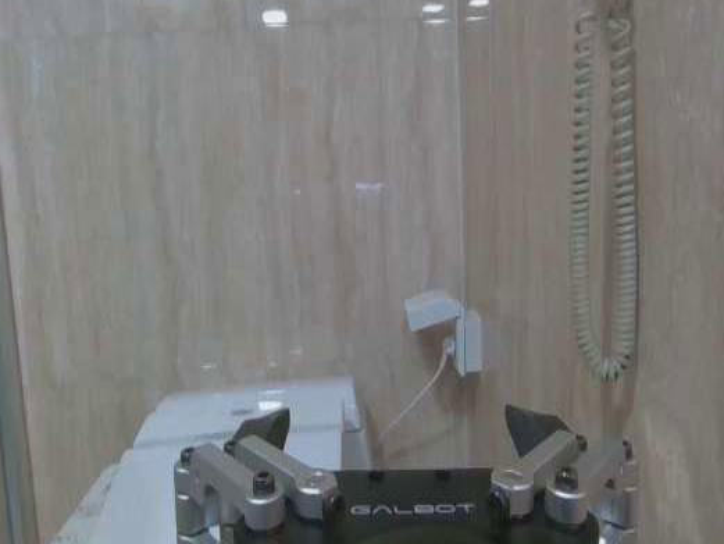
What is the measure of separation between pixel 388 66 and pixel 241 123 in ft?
1.131

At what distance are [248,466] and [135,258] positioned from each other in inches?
40.12

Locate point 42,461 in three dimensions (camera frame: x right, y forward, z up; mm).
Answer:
(-752, 1078, -334)

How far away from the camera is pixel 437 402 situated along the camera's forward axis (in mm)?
1061

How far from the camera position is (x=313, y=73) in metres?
1.020

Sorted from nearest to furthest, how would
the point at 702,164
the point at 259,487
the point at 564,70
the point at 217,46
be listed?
the point at 259,487 → the point at 702,164 → the point at 564,70 → the point at 217,46

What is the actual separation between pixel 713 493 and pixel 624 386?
11.3 cm

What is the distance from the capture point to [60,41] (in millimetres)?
1038

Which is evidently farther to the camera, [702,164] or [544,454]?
[702,164]

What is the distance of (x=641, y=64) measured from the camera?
388 mm

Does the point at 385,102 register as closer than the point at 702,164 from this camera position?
No

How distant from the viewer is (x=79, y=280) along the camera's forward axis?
3.454ft

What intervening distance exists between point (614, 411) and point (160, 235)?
950mm

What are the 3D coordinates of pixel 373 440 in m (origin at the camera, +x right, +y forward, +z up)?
(0.026, 1.067, -0.300)

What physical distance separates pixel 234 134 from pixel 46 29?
1.483ft

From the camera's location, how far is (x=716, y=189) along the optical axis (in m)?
0.309

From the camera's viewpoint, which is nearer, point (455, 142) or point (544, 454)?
point (544, 454)

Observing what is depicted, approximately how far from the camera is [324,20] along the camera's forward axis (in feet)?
3.334

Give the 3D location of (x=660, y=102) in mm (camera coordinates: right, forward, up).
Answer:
(250, 366, 106)

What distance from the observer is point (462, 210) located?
1.037 metres

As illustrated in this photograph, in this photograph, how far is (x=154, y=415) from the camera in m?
0.881

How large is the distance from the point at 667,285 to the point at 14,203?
1254 mm

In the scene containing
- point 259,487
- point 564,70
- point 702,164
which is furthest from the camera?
point 564,70
